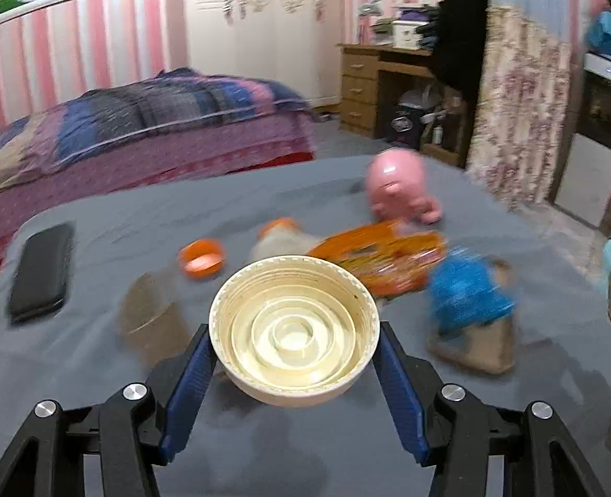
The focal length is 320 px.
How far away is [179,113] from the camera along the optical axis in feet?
3.345

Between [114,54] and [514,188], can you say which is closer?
[514,188]

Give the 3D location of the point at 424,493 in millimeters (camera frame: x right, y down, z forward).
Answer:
(73, 146, 142)

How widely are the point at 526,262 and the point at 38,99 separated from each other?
3.252 meters

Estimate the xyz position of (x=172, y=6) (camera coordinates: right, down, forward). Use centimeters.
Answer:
(-114.5, -215.0, 207.7)

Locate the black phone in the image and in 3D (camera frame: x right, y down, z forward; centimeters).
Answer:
(39, 273), at (-29.6, 2.8, 26.9)

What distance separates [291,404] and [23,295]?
33.0 centimetres

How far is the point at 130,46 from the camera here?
2.159 m

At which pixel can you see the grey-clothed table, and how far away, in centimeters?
(240, 481), 15.1 centimeters

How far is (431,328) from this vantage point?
0.248 m

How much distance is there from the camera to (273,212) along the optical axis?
0.385m

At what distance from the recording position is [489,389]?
0.649ft

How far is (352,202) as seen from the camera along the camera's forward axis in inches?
16.20

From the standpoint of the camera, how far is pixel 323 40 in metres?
2.654

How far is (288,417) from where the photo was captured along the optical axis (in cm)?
19.0

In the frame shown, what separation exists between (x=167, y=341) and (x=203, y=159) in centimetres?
104.9

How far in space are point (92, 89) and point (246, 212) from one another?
113.43 inches

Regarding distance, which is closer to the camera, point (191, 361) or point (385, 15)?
point (191, 361)

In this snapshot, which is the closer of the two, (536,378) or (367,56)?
(536,378)
